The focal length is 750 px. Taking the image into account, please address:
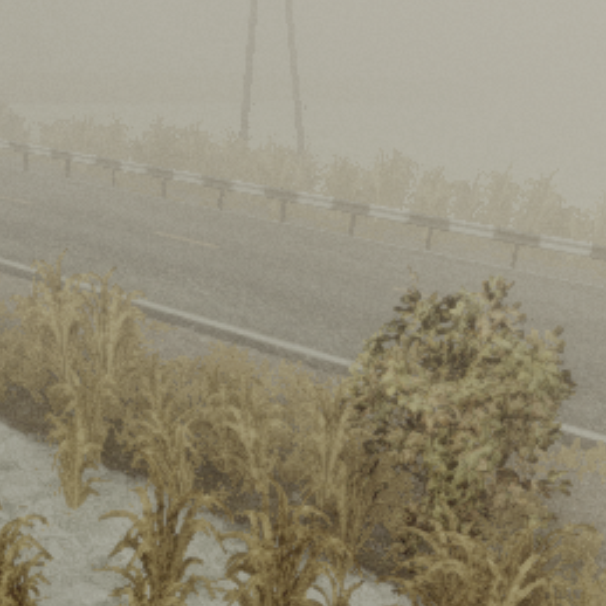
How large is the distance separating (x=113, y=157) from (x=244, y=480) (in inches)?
724

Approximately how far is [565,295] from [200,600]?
1092cm

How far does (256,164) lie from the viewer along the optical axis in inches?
896

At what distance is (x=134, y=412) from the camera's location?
9.66m

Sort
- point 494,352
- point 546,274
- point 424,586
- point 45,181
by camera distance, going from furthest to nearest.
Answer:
point 45,181 → point 546,274 → point 494,352 → point 424,586

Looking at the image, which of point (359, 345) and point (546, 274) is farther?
point (546, 274)

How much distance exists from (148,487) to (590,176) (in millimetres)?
33157

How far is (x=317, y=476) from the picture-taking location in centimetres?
787

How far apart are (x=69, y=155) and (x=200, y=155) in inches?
163

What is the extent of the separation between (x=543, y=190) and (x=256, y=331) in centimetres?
1023

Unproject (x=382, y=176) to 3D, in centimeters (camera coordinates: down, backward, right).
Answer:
(-319, -2025, 192)

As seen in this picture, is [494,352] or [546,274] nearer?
[494,352]

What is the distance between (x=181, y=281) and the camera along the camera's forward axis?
14.3 meters

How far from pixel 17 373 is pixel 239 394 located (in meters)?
4.46

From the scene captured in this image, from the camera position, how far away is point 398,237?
65.9ft

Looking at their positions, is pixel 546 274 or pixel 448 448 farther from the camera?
pixel 546 274

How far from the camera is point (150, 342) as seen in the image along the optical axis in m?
11.9

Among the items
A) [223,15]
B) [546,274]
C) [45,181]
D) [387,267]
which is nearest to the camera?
[387,267]
